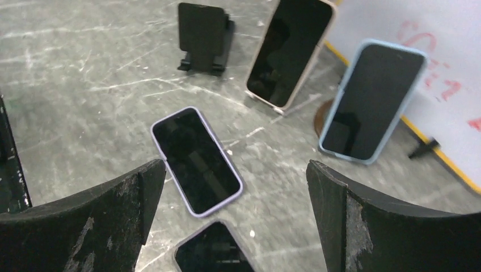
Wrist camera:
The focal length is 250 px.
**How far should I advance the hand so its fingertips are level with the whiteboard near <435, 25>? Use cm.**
~23.3 centimetres

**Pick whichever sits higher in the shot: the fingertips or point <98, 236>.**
the fingertips

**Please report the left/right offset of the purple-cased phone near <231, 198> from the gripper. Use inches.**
0.5 inches left

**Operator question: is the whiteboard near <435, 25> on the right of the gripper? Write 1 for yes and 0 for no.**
1

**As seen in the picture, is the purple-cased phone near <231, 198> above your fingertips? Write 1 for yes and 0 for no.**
0

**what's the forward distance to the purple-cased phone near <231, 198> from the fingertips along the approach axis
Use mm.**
~57 millimetres

